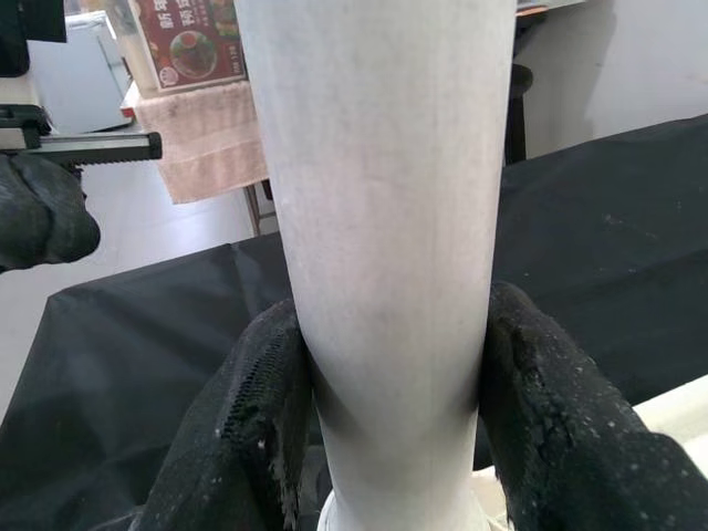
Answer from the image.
<question>Of the surface at (311, 329) and the surface at (154, 143), which is a longer way from the camera?</question>
<answer>surface at (154, 143)</answer>
<question>Q: distance between the surface at (311, 329) and the leg at (382, 221) (meters)? Digits only.</question>
<answer>0.024</answer>
<question>what depth is the leg at (382, 221) at
Use meters. Digits only.</question>
<answer>0.058</answer>
<question>Who is nearer to the camera, the surface at (461, 450) or the surface at (624, 414)?</question>
<answer>surface at (624, 414)</answer>
<question>dist the surface at (387, 516) to the surface at (322, 384) (meters)? Digits only.</question>
<answer>0.033</answer>
<question>Please tell me the depth of the surface at (387, 516) as seen from the camera. Use meters. Digits only.</question>
<answer>0.089</answer>
